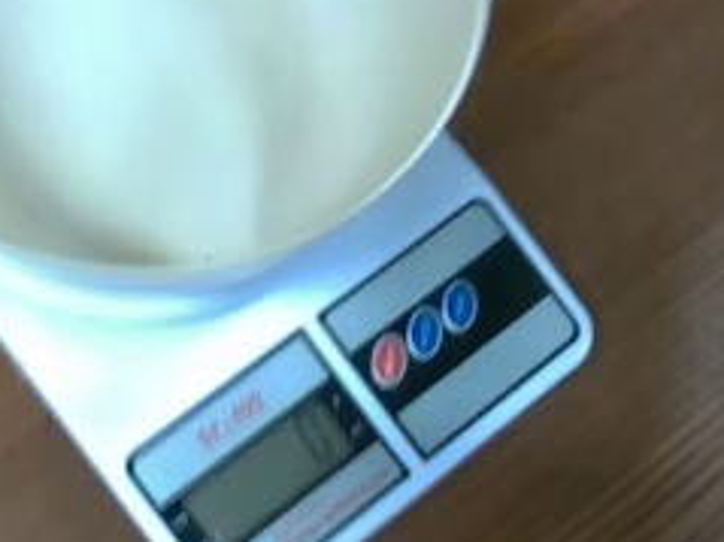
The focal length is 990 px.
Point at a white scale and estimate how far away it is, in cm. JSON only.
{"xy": [107, 373], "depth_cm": 29.2}
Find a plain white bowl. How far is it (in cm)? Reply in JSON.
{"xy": [146, 46], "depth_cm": 29.7}
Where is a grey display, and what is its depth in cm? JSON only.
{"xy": [271, 476], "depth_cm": 29.3}
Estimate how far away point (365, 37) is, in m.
0.286
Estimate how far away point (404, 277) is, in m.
0.305
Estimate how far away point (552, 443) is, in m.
0.322
